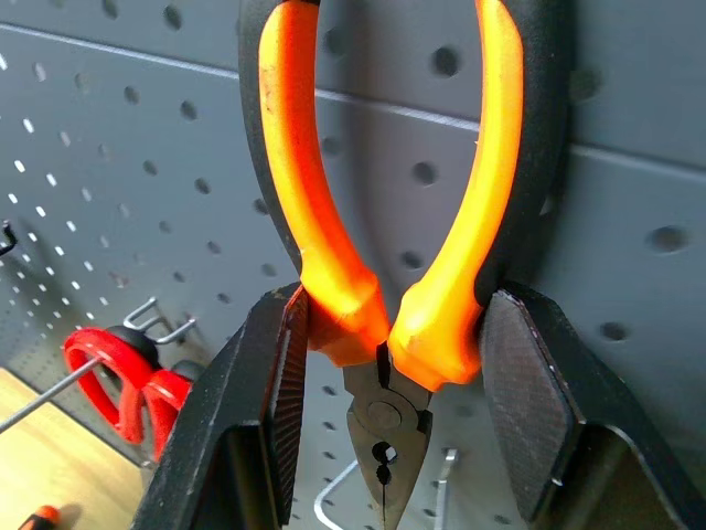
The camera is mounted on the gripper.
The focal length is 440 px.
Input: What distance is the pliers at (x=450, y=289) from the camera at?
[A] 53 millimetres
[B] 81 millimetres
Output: B
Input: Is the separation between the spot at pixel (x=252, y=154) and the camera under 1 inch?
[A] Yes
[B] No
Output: B
